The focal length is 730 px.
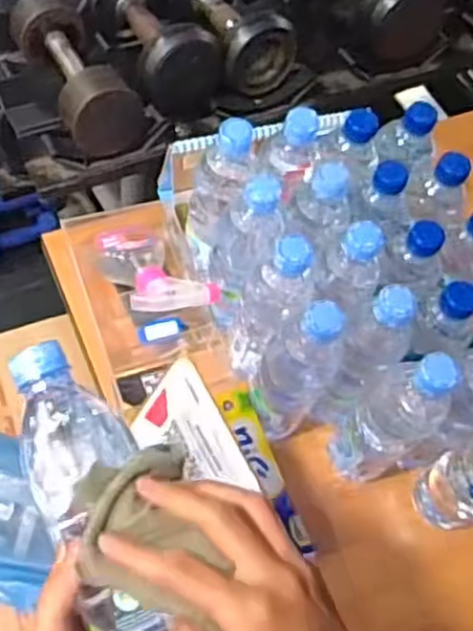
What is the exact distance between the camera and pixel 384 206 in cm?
75.9

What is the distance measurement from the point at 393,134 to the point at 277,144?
5.58 inches

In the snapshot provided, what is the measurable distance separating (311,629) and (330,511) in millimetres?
440

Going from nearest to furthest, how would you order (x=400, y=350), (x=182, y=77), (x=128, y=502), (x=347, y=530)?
(x=128, y=502) → (x=400, y=350) → (x=347, y=530) → (x=182, y=77)

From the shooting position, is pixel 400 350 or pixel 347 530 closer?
pixel 400 350

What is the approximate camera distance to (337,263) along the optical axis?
69.6cm

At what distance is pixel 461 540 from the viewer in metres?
0.796

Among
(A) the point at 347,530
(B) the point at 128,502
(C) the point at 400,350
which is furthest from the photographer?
(A) the point at 347,530

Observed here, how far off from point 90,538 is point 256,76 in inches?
28.96

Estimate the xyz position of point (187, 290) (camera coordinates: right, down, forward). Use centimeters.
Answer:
(-5.0, -2.6, 74.2)

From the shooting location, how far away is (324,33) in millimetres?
1121

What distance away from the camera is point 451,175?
735 mm

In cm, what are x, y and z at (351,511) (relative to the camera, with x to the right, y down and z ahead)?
(12.1, 20.7, 79.1)

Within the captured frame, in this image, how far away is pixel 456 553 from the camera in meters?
0.793

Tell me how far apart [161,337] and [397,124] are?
13.83 inches

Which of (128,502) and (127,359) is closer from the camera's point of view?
(128,502)

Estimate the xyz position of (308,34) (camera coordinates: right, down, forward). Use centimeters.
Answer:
(11.1, -44.0, 114.8)

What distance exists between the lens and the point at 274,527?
0.385 metres

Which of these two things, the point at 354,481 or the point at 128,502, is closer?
the point at 128,502

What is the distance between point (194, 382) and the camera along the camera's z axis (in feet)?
2.029

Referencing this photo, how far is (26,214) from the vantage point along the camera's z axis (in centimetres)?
187.7

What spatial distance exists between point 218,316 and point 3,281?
1.250 m

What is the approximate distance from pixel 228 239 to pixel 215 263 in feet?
0.152
